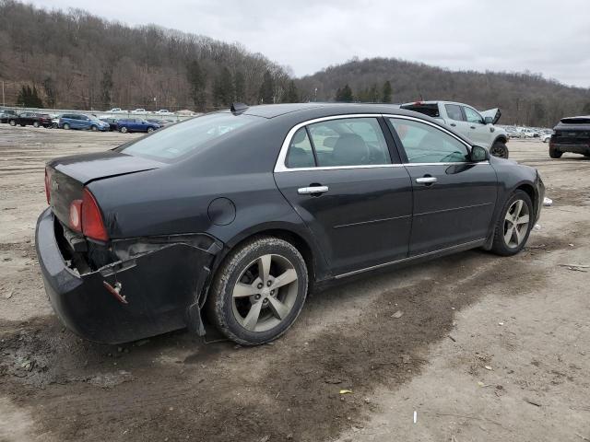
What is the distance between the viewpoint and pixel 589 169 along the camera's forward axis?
1307cm

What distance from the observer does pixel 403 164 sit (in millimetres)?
3855

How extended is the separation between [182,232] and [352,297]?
181 cm

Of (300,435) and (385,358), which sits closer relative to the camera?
(300,435)

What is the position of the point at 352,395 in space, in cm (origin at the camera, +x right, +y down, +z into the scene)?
(32, 97, 266)

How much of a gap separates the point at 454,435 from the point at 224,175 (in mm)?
1910

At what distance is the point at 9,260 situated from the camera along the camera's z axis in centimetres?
466

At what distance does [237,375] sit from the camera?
286 cm

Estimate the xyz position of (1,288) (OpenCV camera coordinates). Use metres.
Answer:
(-2.43, 0.56, 3.98)

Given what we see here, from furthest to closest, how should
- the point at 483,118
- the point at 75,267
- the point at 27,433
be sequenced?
the point at 483,118
the point at 75,267
the point at 27,433

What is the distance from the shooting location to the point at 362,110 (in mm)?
3797

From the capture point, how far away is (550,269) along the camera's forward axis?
4.77 m

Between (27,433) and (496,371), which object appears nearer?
(27,433)

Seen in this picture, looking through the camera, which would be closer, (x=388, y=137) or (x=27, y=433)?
(x=27, y=433)

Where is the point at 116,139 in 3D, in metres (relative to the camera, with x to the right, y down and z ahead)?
(-10.49, -4.80, 28.20)

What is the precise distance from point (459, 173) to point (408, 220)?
809 mm

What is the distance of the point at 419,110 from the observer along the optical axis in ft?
42.1

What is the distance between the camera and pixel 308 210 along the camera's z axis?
3246 millimetres

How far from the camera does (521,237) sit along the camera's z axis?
203 inches

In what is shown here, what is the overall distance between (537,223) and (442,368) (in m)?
4.58

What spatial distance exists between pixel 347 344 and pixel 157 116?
69270 millimetres

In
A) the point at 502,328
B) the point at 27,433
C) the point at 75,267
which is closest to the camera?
the point at 27,433

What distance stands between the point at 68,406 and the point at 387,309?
2317 millimetres
